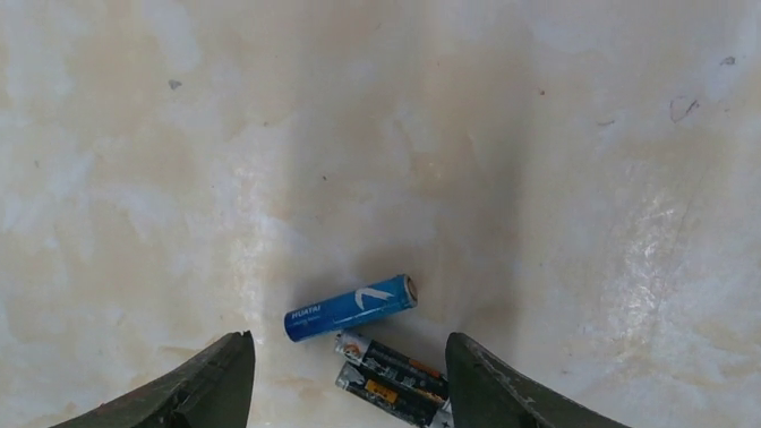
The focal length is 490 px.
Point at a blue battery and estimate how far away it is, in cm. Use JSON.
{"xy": [377, 300], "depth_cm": 14.6}
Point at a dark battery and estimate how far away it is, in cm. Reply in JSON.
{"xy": [400, 370], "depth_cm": 15.1}
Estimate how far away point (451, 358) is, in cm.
14.4
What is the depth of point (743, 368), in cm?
13.5
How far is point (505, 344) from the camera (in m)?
0.150
